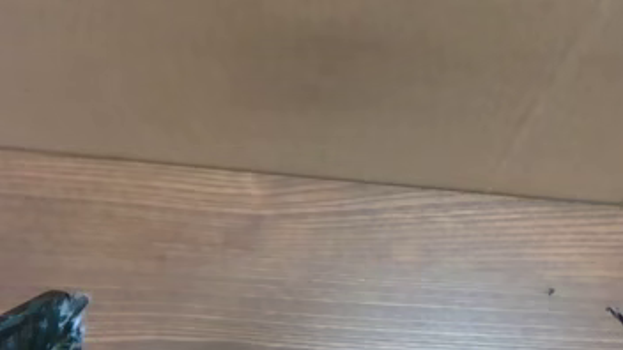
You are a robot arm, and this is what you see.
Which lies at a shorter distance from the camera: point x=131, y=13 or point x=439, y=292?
Point x=131, y=13, by the look of it.
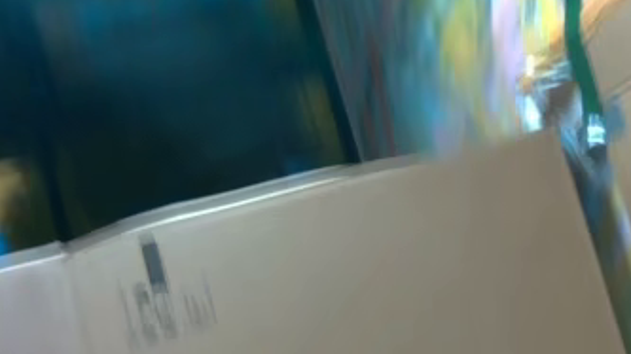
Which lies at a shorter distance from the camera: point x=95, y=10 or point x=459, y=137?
Point x=459, y=137, by the look of it.
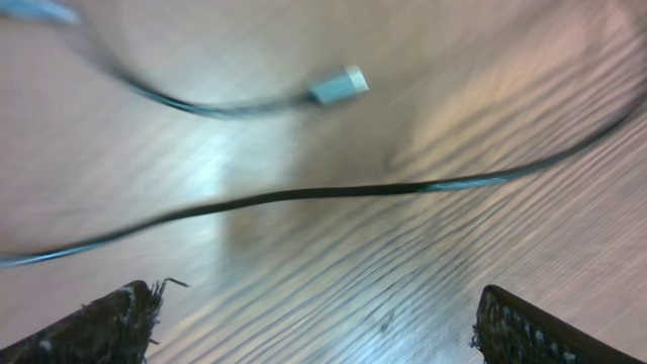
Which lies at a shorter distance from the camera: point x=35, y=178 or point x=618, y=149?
Point x=35, y=178, by the look of it.
